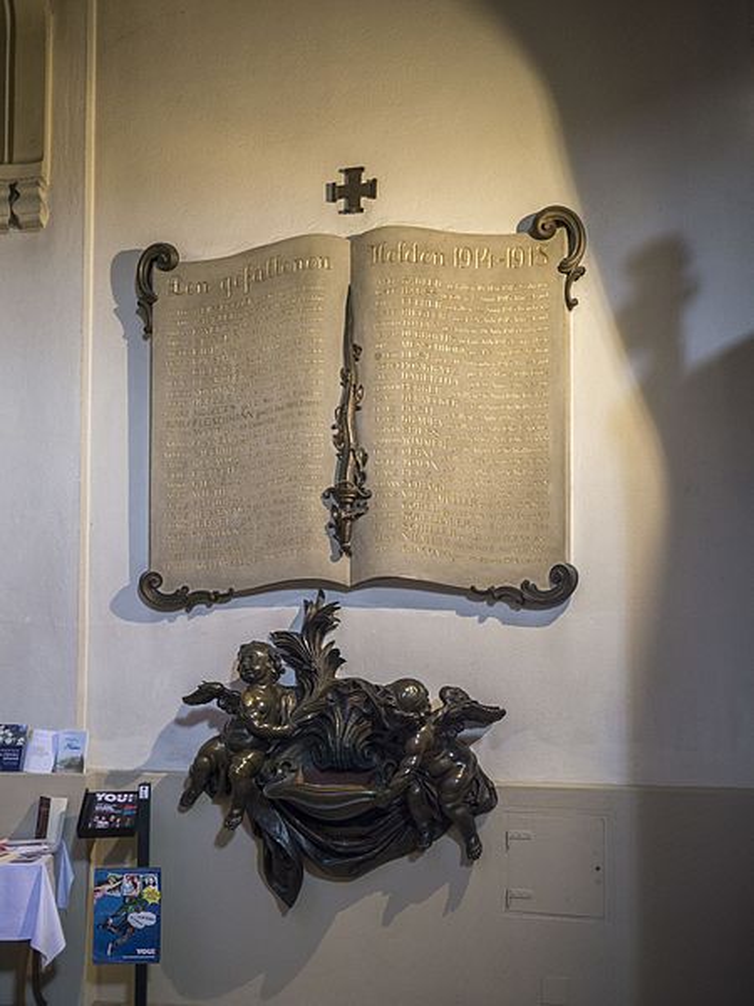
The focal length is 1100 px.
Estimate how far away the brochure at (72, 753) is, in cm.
357.6
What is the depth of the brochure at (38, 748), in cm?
357.6
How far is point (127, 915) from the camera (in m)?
3.258
